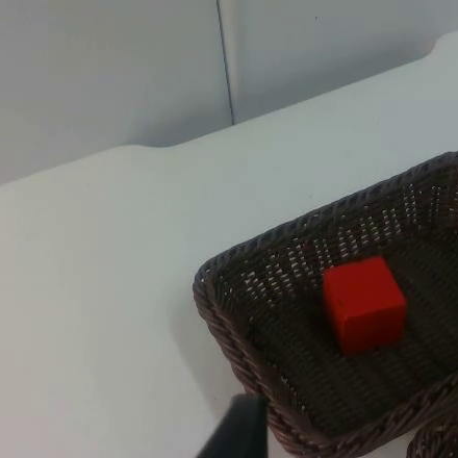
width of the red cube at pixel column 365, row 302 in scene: 5.6 cm
